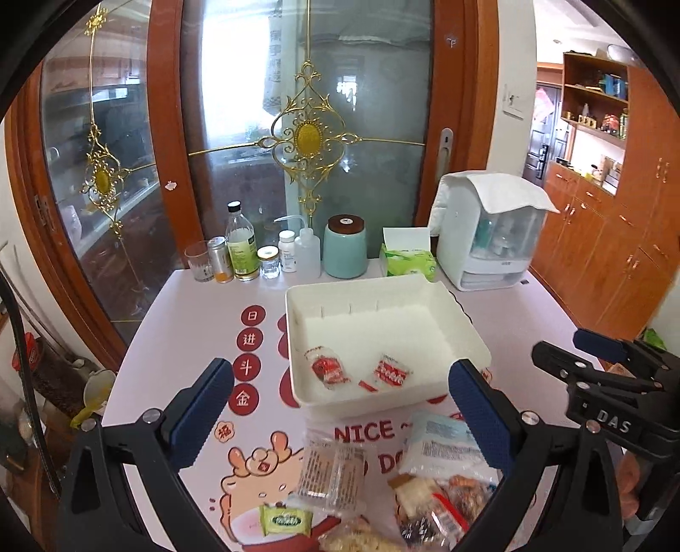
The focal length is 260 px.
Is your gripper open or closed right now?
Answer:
The gripper is open.
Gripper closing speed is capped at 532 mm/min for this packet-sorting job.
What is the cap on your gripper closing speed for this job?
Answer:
532 mm/min
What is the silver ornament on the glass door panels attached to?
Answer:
The ornament is gold, not silver; it's on the glass.
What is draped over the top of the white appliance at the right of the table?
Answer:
A white cloth
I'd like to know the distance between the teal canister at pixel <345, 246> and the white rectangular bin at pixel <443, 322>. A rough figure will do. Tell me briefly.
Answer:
0.27 m or so.
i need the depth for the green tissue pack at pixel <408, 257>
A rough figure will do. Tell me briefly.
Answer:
0.61 m from the camera.
